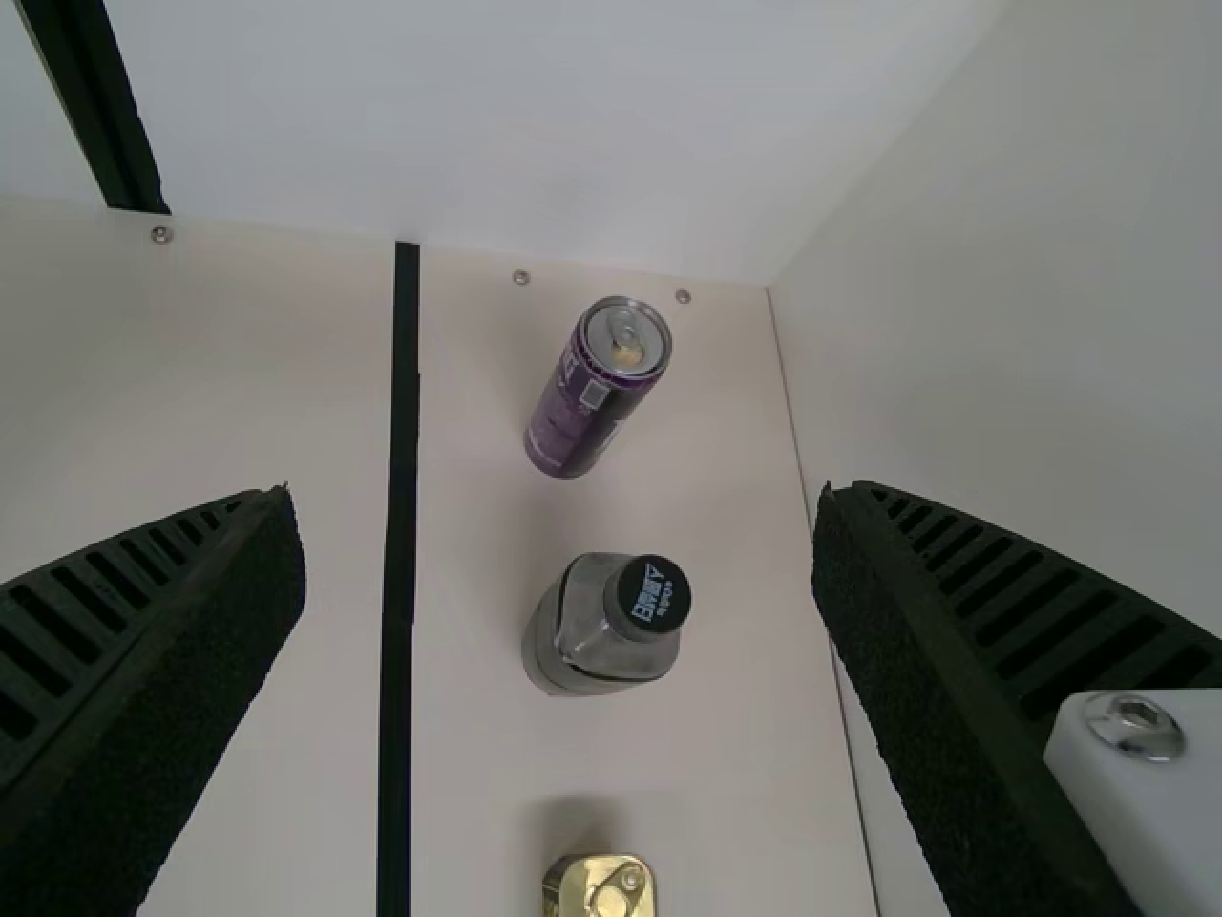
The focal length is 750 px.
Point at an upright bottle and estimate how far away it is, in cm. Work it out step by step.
Pixel: (606, 627)
Endpoints: (607, 553), (607, 692)
Apparent size = 692 - 553 = 139 px
Real size: about 7.4 cm
Distance = focal length * real size / apparent size = 750 * 7.4 / 139 = 39.9 cm
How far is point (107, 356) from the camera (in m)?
0.481
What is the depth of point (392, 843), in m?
0.424
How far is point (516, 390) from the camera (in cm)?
56.2
